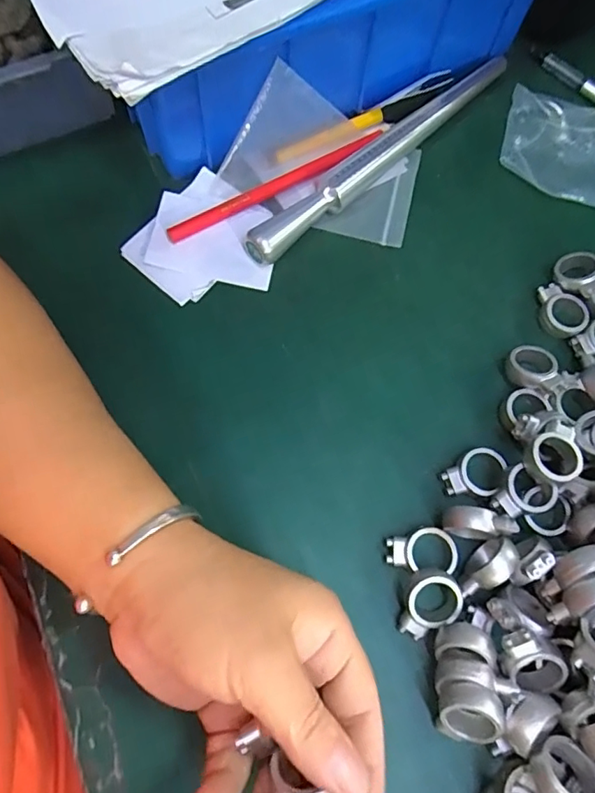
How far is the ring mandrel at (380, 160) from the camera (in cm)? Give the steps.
Endpoints: (249, 255), (506, 64)
Real span ≈ 20.4 cm
Span in pixels = √((506 - 249)² + (255 - 64)²) = 320 px
Focal length ≈ 510 px
Distance = focal length × real span / span in pixels = 510 × 20.4 / 320 = 32.5 cm
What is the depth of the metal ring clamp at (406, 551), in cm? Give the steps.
Endpoints: (384, 546), (457, 550)
Real span ≈ 3.6 cm
Span in pixels = √((457 - 384)² + (550 - 546)²) = 73 px
Distance = focal length × real span / span in pixels = 510 × 3.6 / 73 = 25.2 cm
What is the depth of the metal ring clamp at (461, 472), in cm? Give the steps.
Endpoints: (440, 472), (504, 472)
Real span ≈ 3.3 cm
Span in pixels = 504 - 440 = 64 px
Distance = focal length × real span / span in pixels = 510 × 3.3 / 64 = 26.3 cm
